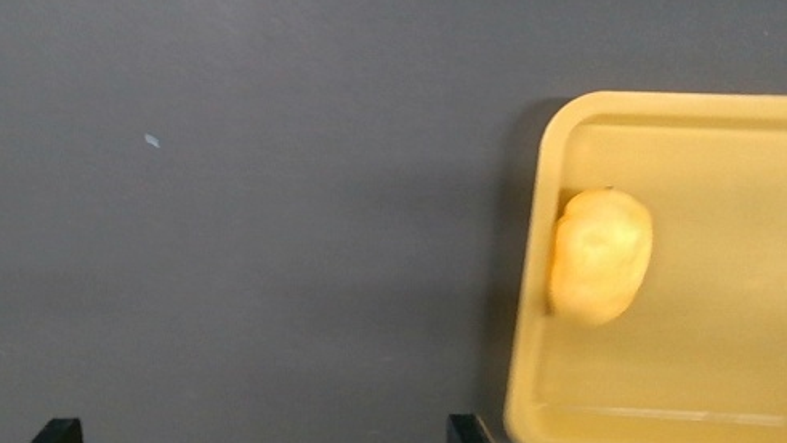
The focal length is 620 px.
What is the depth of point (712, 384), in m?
0.455
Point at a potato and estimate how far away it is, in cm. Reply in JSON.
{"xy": [601, 254], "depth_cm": 38.8}
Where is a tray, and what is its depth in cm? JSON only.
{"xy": [686, 432], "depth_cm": 45.4}
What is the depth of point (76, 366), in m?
0.500
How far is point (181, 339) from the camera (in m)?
0.485
